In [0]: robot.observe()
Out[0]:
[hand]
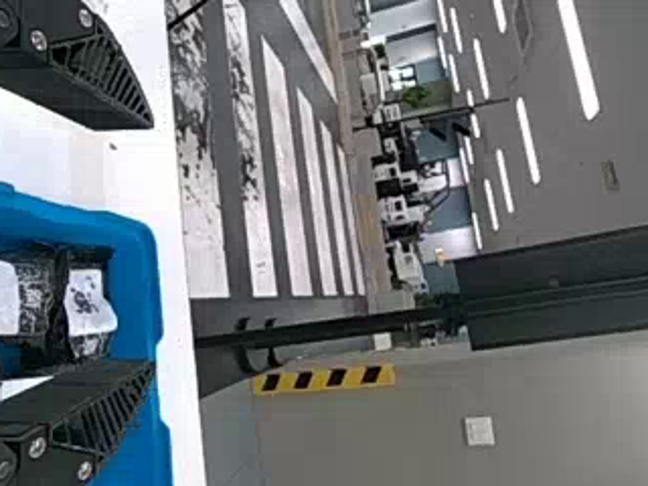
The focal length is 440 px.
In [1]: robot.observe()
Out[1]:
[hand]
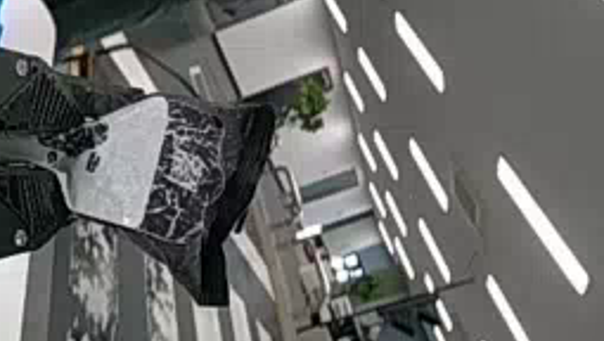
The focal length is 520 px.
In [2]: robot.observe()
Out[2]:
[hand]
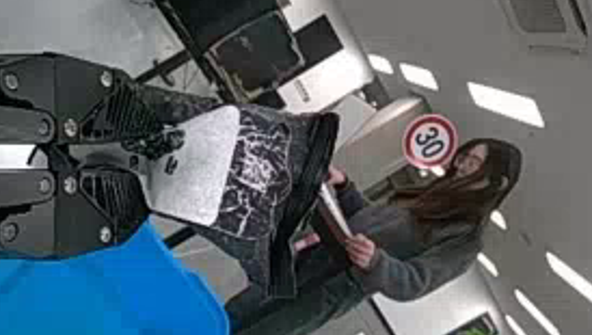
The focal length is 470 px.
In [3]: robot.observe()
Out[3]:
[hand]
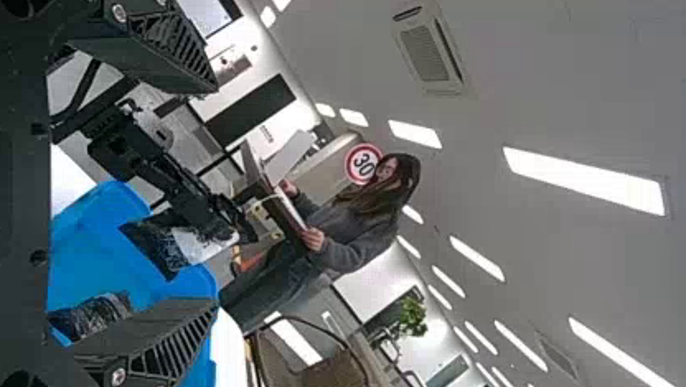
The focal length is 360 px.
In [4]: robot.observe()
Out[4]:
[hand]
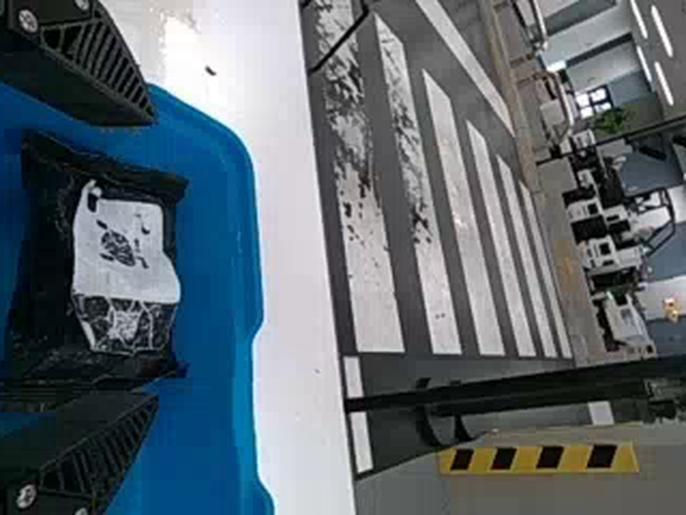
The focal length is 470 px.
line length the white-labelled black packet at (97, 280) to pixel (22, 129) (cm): 9
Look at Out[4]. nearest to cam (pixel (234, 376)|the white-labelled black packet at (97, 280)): white-labelled black packet at (97, 280)
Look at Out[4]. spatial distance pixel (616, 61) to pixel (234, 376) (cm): 821
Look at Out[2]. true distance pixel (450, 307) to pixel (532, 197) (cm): 391
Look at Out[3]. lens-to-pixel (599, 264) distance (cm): 300
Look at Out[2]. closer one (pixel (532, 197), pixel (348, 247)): pixel (348, 247)
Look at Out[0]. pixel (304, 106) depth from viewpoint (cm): 472
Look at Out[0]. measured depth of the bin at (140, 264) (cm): 44
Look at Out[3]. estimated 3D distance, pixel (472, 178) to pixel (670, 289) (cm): 198
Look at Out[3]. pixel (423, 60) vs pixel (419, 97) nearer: pixel (423, 60)
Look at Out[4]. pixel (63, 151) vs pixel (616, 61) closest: pixel (63, 151)
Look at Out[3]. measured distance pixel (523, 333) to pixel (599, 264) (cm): 301
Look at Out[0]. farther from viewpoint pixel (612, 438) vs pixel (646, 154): pixel (646, 154)
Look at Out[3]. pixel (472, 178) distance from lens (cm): 405
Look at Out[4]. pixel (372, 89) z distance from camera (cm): 272
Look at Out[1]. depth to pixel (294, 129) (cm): 885
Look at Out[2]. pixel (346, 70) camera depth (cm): 782
